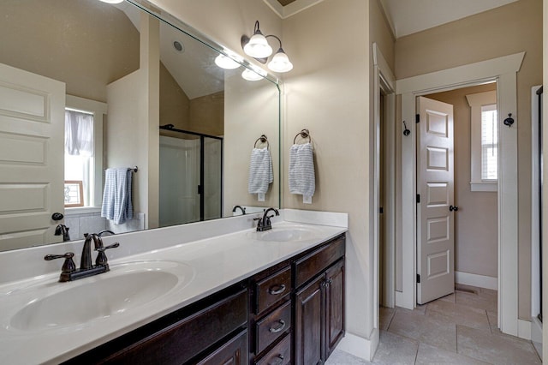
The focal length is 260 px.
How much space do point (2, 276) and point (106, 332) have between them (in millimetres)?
587

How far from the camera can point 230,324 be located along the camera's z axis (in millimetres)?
912

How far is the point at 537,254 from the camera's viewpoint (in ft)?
6.32

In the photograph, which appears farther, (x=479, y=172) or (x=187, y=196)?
(x=479, y=172)

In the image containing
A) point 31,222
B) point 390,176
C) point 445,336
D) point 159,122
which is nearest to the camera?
point 31,222

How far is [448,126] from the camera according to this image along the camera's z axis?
2777 millimetres

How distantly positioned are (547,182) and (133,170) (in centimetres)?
184

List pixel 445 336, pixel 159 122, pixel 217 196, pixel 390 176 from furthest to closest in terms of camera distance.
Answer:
pixel 390 176
pixel 445 336
pixel 217 196
pixel 159 122

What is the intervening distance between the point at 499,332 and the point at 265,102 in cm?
267

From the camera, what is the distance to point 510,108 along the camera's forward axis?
6.73 feet

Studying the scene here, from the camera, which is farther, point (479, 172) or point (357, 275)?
point (479, 172)

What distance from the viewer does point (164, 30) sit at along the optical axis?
1.39m

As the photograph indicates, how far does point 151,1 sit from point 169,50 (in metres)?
0.22

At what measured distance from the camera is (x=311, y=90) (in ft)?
6.84

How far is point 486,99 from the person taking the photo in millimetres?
2918

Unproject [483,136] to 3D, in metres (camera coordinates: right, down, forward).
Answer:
(2.41, -0.53, 2.96)

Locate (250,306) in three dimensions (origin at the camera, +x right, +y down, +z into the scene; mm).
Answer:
(-93, 489, 1018)

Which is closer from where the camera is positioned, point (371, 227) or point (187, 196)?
point (187, 196)

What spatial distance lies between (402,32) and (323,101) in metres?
1.32

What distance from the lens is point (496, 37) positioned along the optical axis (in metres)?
2.14

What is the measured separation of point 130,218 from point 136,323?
71cm

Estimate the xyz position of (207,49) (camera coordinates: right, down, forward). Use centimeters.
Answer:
(-42, -85, 164)

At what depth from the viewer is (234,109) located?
1.92 metres
